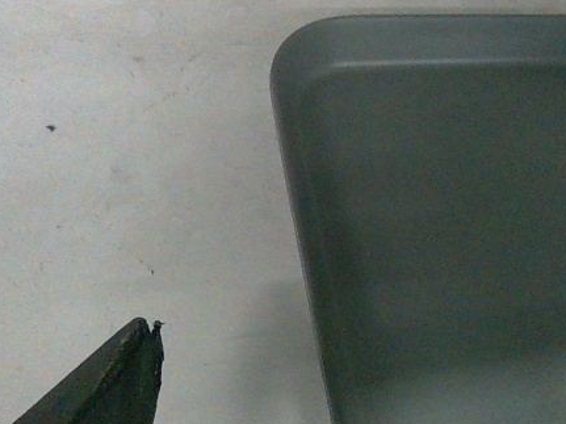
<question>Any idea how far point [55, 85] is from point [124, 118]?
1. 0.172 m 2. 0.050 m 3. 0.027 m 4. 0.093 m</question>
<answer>3</answer>
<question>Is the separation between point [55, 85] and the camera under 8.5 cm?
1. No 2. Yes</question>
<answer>1</answer>
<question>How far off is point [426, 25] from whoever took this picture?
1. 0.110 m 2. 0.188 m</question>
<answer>2</answer>
